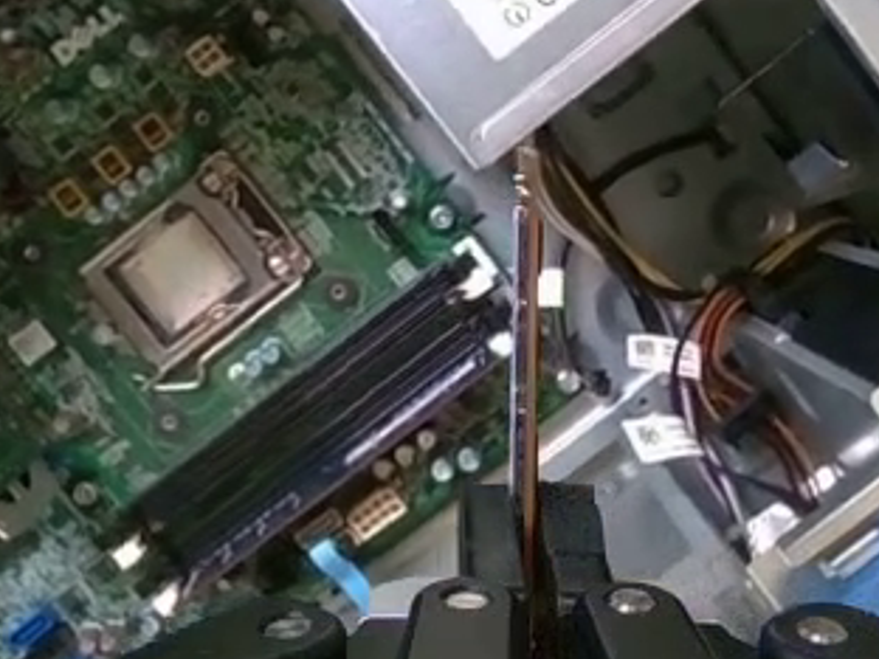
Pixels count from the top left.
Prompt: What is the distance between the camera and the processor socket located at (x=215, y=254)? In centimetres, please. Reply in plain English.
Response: Seen from the camera, the processor socket located at (x=215, y=254) lies at a depth of 38.0cm.

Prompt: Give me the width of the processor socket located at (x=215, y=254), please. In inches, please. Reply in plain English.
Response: The span of the processor socket located at (x=215, y=254) from edge to edge is 2.6in.

